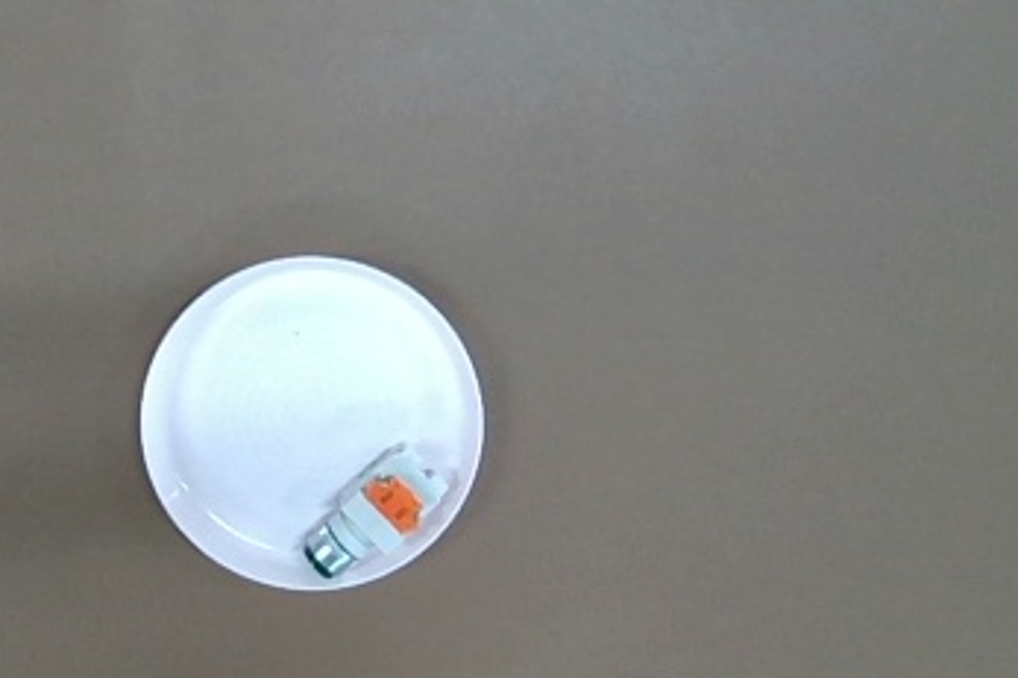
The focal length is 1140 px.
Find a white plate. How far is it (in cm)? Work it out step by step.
Location: (306, 365)
Edges: (142, 424), (482, 424)
Size in pixels = 482 − 142 = 340 px
Actual size ≈ 18.4 cm
Depth = focal length × actual size ÷ size in pixels = 1140 × 18.4 ÷ 340 = 61.7 cm
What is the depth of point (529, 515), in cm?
63.8
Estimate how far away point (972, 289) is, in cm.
62.0
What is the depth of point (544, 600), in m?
0.65
